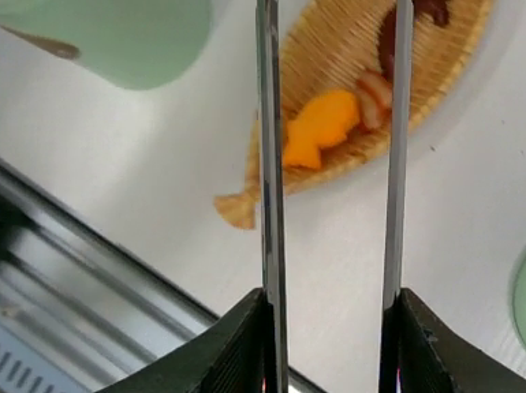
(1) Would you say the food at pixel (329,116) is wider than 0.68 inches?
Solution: yep
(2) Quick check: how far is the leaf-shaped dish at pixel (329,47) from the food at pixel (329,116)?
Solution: around 2.2 inches
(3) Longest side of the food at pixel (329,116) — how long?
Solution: around 2.5 inches
